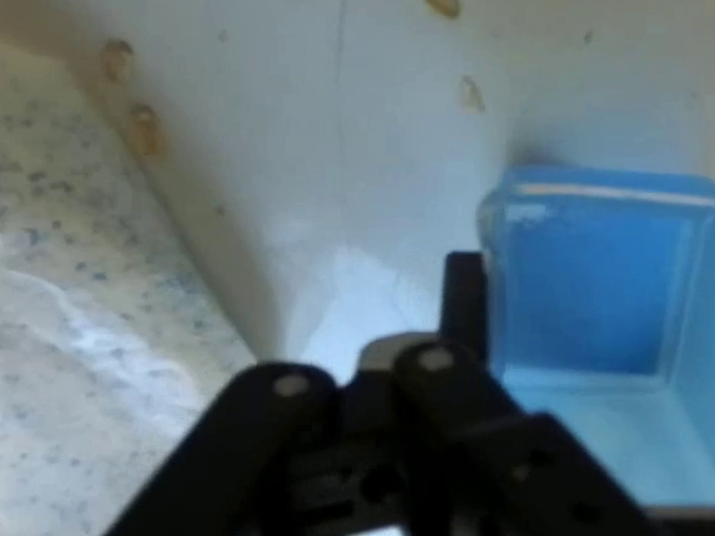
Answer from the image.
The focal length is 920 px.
i need the depth for the spot at (x=642, y=137)
Tell me briefly.

7.3 in from the camera.

In this picture, how far from the camera is the spot at (x=312, y=340)? Tell me briefly.

8.5 in.

If I'm looking through this camera, how far away is the spot at (x=135, y=200)? Tell me briefly.

Roughly 7.4 in from the viewpoint.

